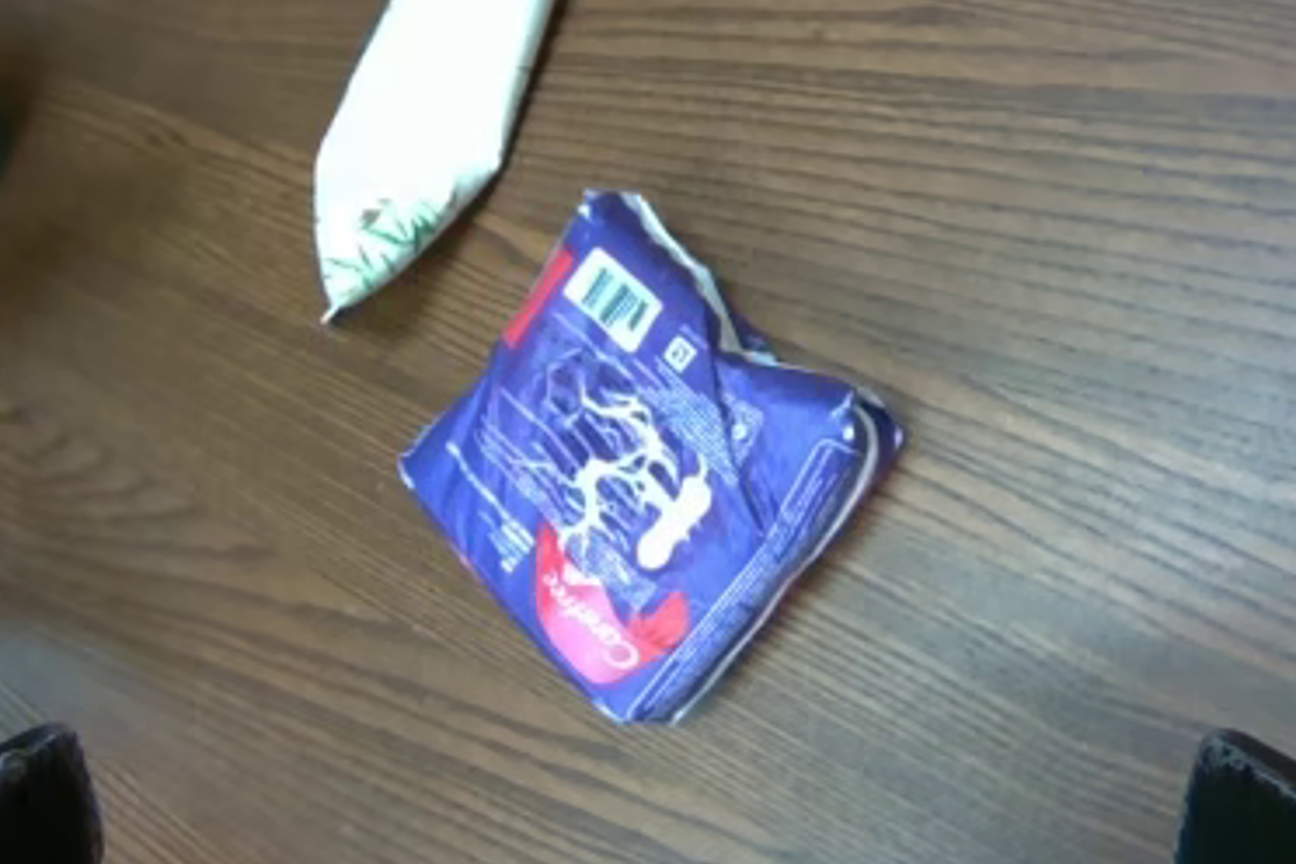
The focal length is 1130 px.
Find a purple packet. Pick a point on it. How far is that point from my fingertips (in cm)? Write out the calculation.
Where the fingertips would meet: pixel (627, 791), depth ≈ 9.5 cm
Purple packet: pixel (646, 472), depth ≈ 34.4 cm
Forward = object depth - fingertip depth = 34.4 - 9.5 = 24.9 cm
Right of the fingertips ≈ 0.5 cm
Down from the fingertips ≈ -0.6 cm
Straight-line distance = √(forward² + right² + down²) = √(24.9² + 0.5² + (-0.6)²) = 24.9 cm
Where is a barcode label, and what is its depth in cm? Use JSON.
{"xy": [607, 290], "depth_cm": 36.0}
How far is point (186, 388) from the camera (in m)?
0.515
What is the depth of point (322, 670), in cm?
45.8
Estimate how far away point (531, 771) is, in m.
0.410
